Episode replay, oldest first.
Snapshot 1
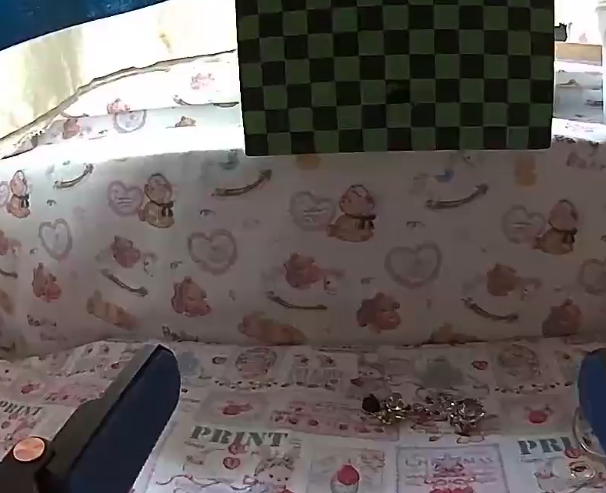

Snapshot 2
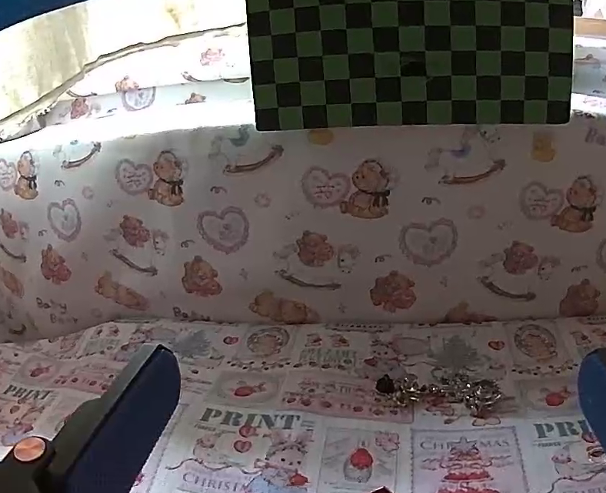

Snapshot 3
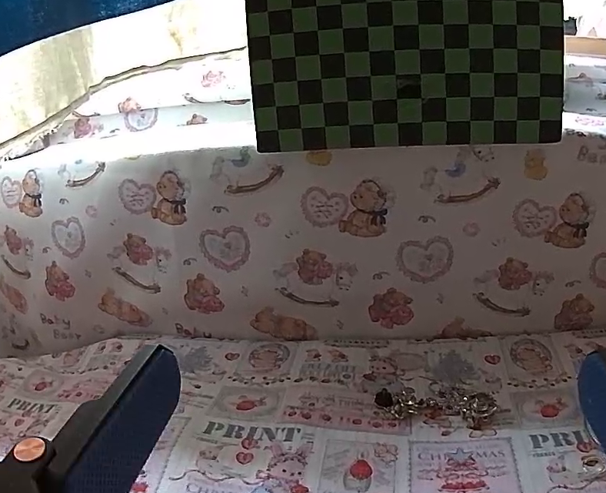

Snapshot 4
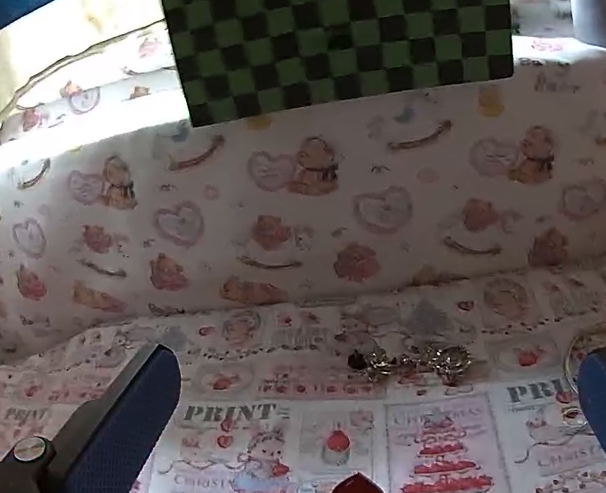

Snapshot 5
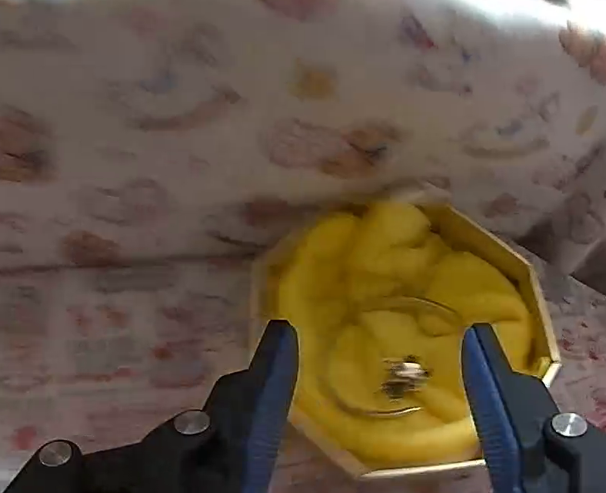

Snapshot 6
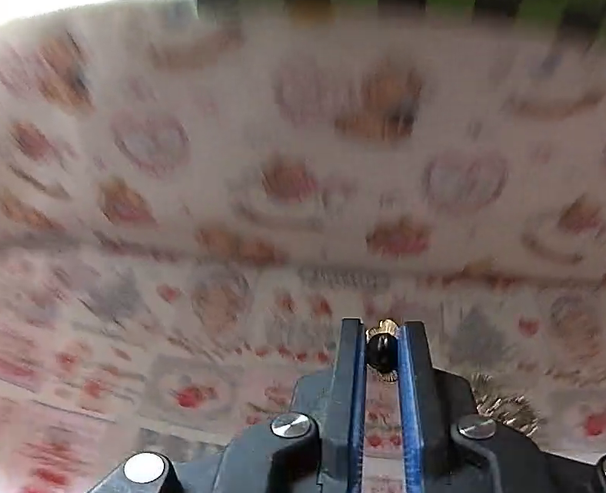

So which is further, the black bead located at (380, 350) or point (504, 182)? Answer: Point (504, 182).
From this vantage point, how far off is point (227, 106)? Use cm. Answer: 17 cm.
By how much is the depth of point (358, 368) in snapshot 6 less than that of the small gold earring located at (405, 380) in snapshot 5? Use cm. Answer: 9 cm.
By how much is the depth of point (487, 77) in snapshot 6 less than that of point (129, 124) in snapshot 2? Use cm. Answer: 18 cm.
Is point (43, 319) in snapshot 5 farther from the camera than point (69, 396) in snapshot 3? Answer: No.
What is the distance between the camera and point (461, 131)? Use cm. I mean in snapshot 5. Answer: 17 cm.
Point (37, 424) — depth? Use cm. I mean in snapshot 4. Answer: 28 cm.
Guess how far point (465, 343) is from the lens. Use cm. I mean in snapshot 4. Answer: 26 cm.
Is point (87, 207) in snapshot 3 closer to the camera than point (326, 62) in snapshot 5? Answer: No.
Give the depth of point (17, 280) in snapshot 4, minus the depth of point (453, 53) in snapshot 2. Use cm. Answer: 13 cm.
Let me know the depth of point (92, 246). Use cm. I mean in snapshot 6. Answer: 25 cm.
